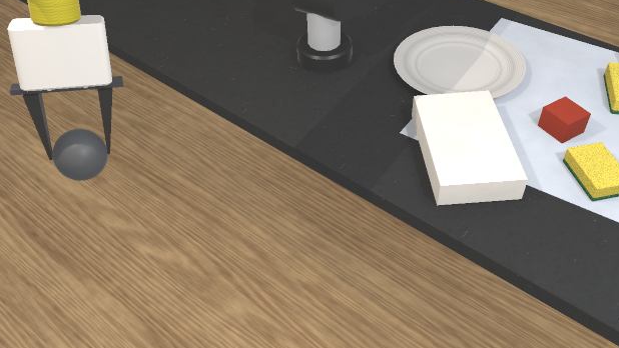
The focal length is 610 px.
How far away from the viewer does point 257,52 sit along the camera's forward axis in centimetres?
115.3

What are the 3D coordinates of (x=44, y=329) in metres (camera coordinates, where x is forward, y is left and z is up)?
(1.692, 0.737, -0.433)

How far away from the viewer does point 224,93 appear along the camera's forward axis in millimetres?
1069

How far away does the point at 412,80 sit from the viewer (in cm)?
105.2

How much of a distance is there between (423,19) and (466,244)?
55.6 cm

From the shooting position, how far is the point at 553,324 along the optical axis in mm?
1649

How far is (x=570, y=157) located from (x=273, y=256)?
1097 millimetres

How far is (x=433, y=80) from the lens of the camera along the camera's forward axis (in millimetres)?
1066

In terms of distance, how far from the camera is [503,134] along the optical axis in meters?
0.907

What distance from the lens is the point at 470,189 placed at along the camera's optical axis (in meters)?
0.850

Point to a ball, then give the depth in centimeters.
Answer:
(79, 154), 64.1 centimeters

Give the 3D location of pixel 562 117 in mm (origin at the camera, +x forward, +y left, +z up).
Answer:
(935, -382, 85)

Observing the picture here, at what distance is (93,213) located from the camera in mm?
1992

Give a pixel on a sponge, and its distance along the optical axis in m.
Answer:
(597, 171), 0.866 m

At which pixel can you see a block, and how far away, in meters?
(564,119), 0.931 meters

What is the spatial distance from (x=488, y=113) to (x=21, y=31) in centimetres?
65.5
